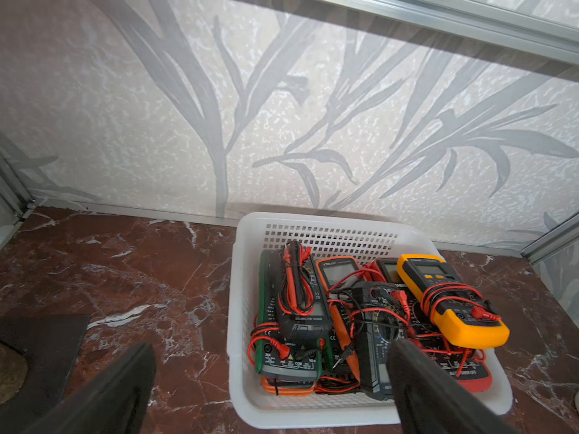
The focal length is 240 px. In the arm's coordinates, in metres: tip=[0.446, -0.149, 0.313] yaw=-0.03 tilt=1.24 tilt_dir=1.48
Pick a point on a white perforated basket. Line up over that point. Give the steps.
White perforated basket: at (235, 301)
Spot straight below the gripper: (228, 430)
Gap right in the image ≈ -0.010 m, ignoring height (the point only appears right of the landing spot because of the viewpoint)
Gap up in the image ≈ 0.112 m
Image right, in the arm's axes = (cos(yaw), sin(yaw)) = (cos(-0.03), sin(-0.03)) = (1.000, -0.030)
Image up, in the arm's axes = (-sin(yaw), cos(yaw)) = (0.030, 1.000)
Move = gap right × image right + gap up × image up = -0.010 × (1.000, -0.030) + 0.112 × (0.030, 1.000) = (-0.007, 0.112) m
New position = tip + move = (0.446, -0.149) + (-0.007, 0.112) = (0.439, -0.037) m
Length of the move = √((-0.007)² + 0.112²) = 0.112 m
Lined up before moving (within 0.02 m)? 0.112 ≥ 0.02, so no
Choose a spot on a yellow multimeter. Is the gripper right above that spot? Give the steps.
Yellow multimeter: at (459, 315)
Spot straight below the gripper: (228, 430)
Gap right in the image ≈ 0.252 m
Gap up in the image ≈ 0.091 m
Image right, in the arm's axes = (cos(yaw), sin(yaw)) = (cos(-0.03), sin(-0.03)) = (1.000, -0.030)
Image up, in the arm's axes = (-sin(yaw), cos(yaw)) = (0.030, 1.000)
Move = gap right × image right + gap up × image up = 0.252 × (1.000, -0.030) + 0.091 × (0.030, 1.000) = (0.255, 0.083) m
New position = tip + move = (0.446, -0.149) + (0.255, 0.083) = (0.701, -0.066) m
Length of the move = √(0.255² + 0.083²) = 0.268 m
Lined up (within 0.02 m)? 0.268 ≥ 0.02, so no
